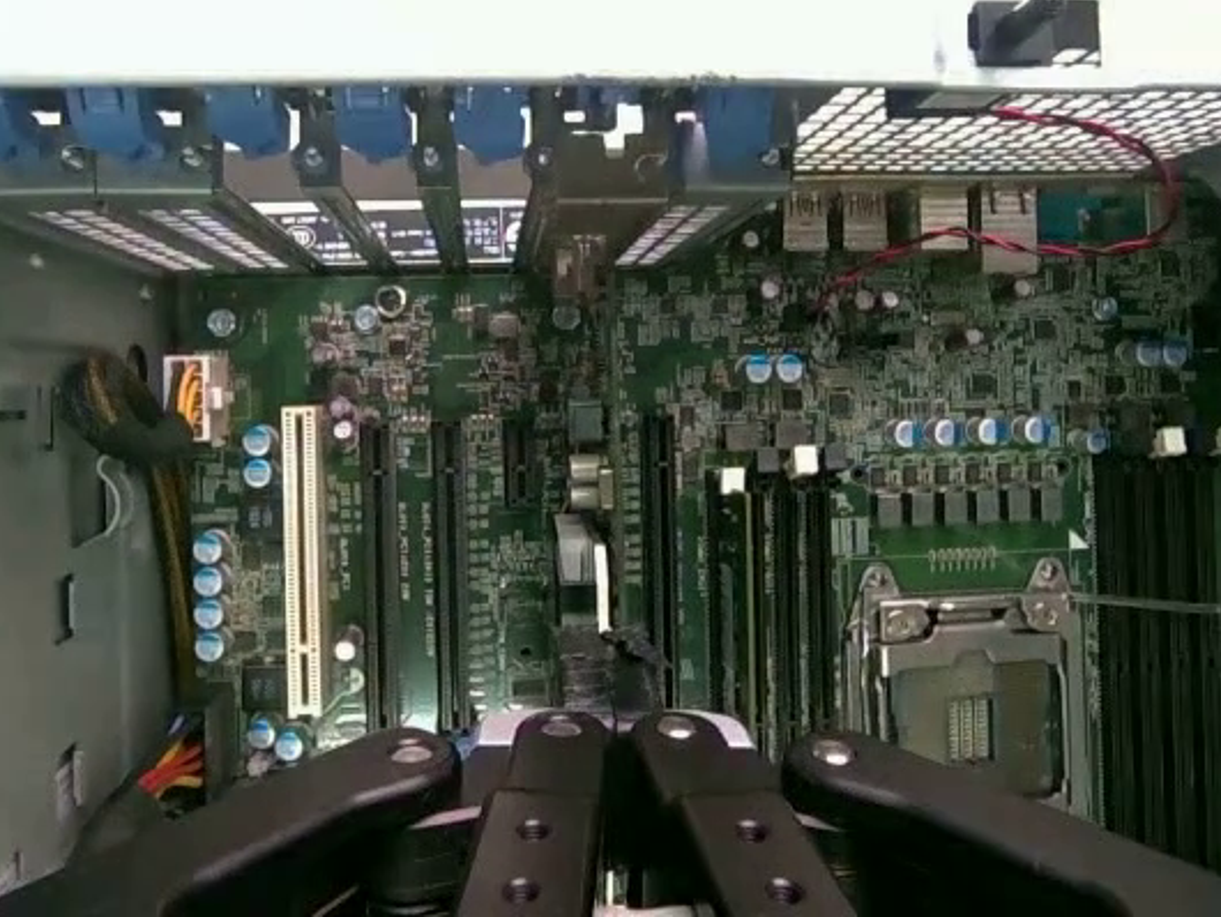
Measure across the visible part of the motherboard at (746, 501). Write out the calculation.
Real span ≈ 27.8 cm
Opposite edges: (195, 474), (1097, 519)
Span in the image = √((1097 - 195)² + (519 - 474)²) = 903 px
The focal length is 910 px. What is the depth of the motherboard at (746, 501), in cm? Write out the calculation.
Depth = focal length · real span / span in the image = 910 · 27.8 / 903 = 28.0 cm
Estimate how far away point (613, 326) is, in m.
0.275
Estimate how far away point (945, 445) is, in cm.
27.4
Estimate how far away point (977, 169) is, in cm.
24.4
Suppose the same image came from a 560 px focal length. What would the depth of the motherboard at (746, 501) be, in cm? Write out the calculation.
Depth = focal length · real span / span in the image = 560 · 27.8 / 903 = 17.2 cm
